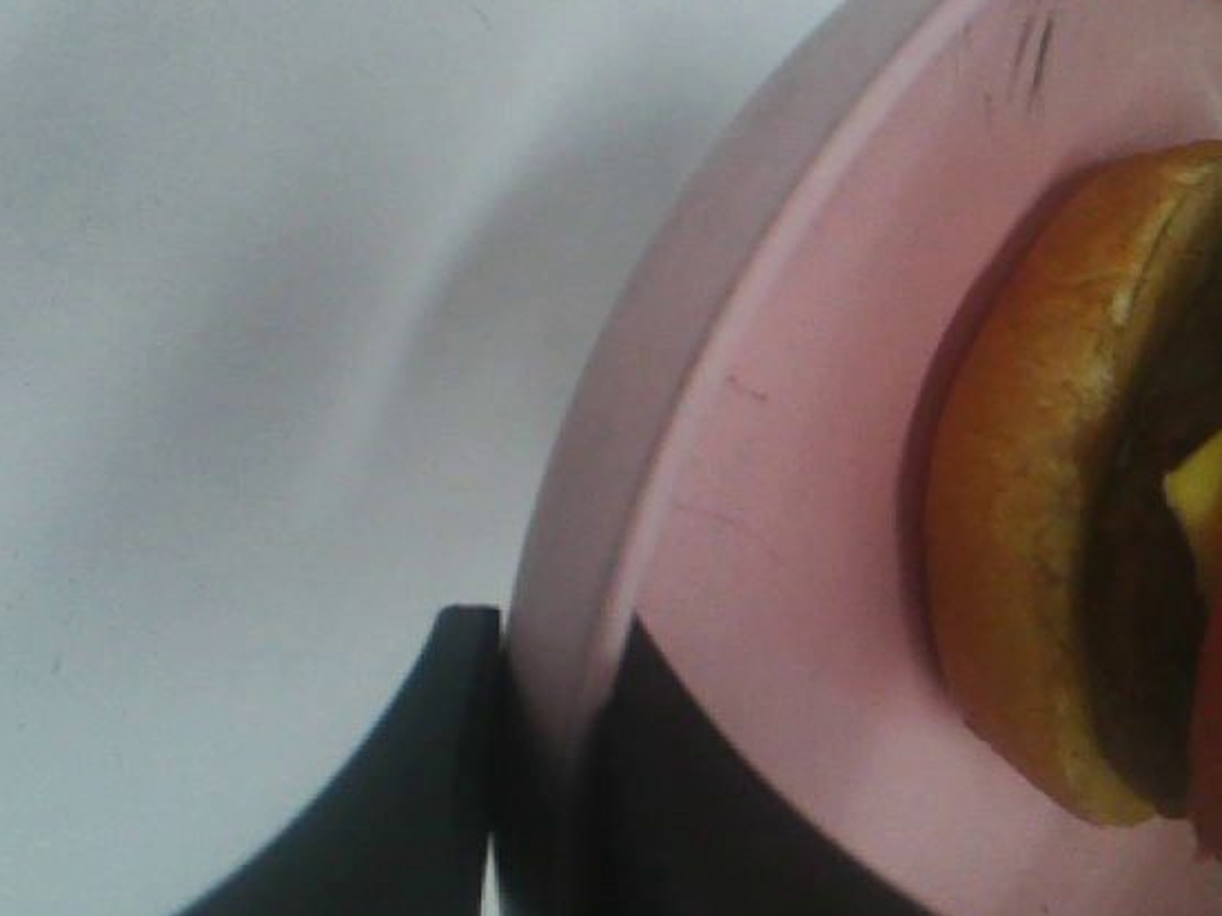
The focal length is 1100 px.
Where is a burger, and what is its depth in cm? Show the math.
Pixel: (1085, 509)
Edge pixels: (1033, 783), (1132, 156)
Span in pixels = √((1132 − 1033)² + (783 − 156)²) = 635 px
Physical span ≈ 8.3 cm
Depth = focal length × physical span ÷ span in pixels = 1100 × 8.3 ÷ 635 = 14.4 cm
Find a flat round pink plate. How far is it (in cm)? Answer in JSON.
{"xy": [797, 464], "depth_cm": 13.6}
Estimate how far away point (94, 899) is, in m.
0.204
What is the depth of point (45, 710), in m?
0.196
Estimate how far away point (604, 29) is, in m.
0.251
